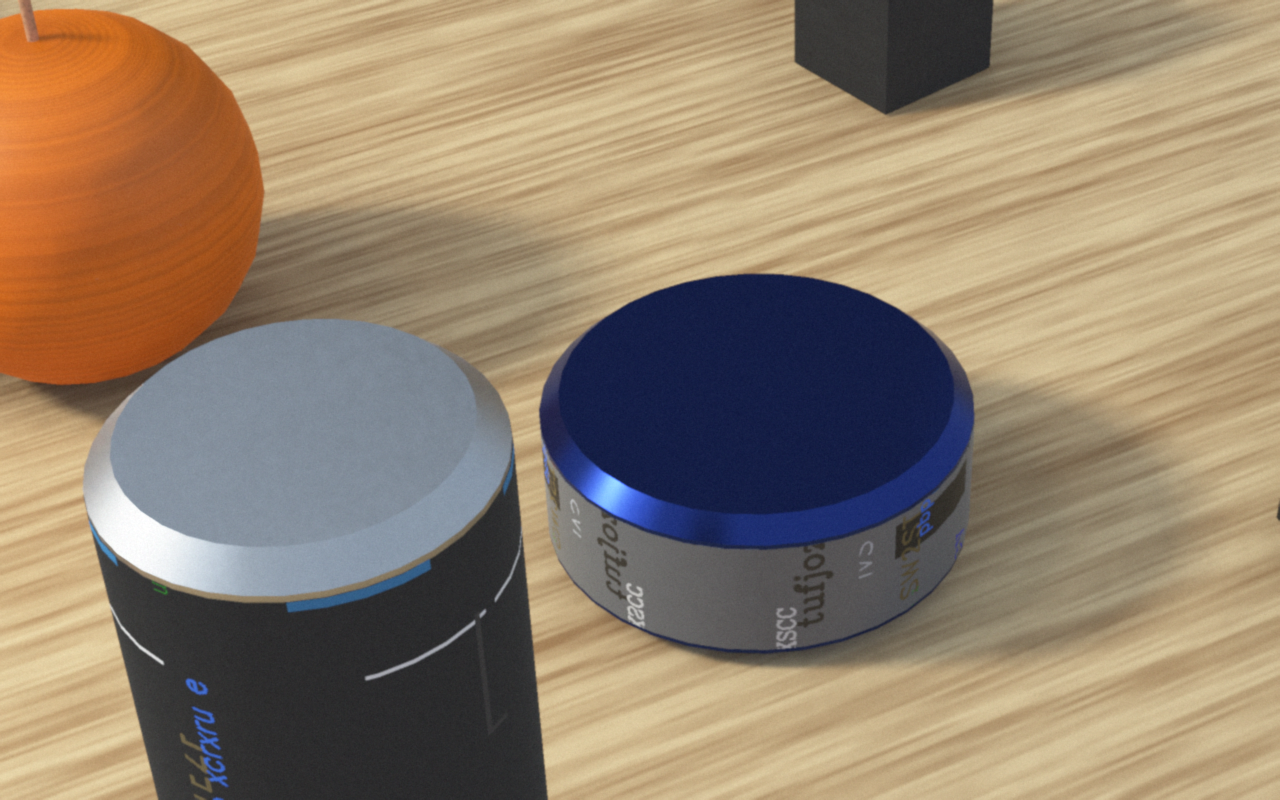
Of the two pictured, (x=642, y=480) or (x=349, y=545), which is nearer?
(x=349, y=545)

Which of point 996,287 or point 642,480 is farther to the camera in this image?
point 996,287

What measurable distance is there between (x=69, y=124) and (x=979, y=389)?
20.0 cm

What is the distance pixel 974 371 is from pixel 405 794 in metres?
0.247

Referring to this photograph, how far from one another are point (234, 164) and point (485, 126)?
11.8 centimetres

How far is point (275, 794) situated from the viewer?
0.285m

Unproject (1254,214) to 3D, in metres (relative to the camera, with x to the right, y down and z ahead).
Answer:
(0.147, -0.044, 0.550)

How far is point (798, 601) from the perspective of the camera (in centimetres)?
42.5

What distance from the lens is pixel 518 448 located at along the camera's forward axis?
49.1cm

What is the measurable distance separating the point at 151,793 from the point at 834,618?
0.129 m

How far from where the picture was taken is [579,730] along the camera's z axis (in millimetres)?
425

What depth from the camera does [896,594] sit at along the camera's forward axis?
435mm

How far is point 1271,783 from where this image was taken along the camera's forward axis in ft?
1.336

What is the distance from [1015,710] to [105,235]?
205 mm

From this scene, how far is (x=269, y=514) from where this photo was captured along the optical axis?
269 mm

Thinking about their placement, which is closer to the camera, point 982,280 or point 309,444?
point 309,444

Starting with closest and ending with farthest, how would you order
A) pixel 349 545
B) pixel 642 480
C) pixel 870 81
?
pixel 349 545 → pixel 642 480 → pixel 870 81

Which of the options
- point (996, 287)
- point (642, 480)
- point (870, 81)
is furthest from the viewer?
point (870, 81)

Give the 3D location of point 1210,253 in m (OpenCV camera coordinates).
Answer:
(0.134, -0.034, 0.538)

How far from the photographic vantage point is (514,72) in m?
0.619

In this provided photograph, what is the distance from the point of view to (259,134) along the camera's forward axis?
0.599 metres

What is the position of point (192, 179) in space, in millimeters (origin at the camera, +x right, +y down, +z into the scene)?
(-93, -46, 479)

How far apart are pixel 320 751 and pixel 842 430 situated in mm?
178
